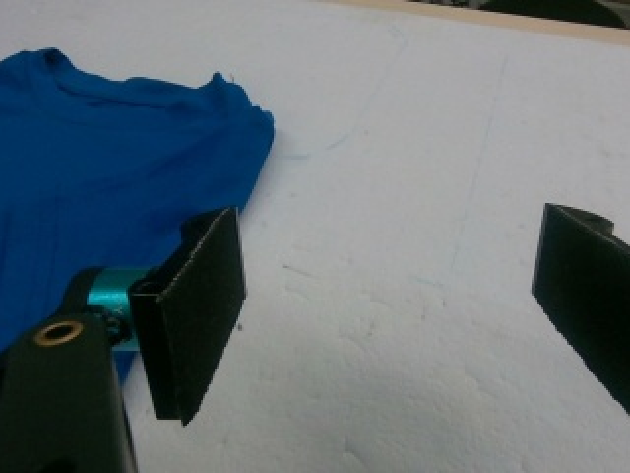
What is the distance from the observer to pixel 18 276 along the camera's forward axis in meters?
0.18

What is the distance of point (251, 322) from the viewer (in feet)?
0.54

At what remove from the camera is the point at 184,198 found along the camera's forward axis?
0.20m

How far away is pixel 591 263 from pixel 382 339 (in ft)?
0.28

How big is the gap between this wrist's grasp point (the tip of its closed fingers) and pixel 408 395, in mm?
56

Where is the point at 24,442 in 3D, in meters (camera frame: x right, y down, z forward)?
(-0.031, 0.022, 0.049)

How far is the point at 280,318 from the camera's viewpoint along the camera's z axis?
164mm

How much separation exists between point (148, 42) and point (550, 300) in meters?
0.34

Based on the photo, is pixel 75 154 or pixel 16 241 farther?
pixel 75 154

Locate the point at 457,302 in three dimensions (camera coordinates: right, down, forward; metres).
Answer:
(0.055, 0.026, 0.162)

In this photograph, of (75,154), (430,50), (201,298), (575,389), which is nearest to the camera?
(201,298)

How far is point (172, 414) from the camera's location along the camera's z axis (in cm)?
7.5

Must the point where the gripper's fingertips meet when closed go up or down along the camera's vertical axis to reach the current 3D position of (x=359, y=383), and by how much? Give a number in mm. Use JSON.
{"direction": "down", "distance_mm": 43}

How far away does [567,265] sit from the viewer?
3.45 inches

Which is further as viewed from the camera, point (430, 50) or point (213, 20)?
point (213, 20)

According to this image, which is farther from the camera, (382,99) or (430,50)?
(430,50)

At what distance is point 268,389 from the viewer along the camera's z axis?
0.15 metres

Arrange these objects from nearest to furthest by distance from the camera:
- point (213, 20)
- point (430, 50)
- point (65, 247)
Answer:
point (65, 247)
point (430, 50)
point (213, 20)

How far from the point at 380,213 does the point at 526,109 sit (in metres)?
0.12

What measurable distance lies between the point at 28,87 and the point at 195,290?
0.27 meters

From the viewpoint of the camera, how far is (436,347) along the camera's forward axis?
0.494 ft

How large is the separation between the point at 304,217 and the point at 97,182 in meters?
0.11

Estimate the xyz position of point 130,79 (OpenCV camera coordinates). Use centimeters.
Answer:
(-11.7, -10.0, 28.2)

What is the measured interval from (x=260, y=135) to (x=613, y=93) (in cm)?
21.6

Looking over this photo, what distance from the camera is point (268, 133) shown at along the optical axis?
21.9 centimetres

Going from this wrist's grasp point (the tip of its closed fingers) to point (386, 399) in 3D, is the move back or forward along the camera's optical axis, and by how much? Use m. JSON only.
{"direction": "forward", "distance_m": 0.029}

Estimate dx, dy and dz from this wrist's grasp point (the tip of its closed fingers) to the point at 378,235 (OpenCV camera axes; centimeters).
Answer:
(1.1, -0.7, 7.6)
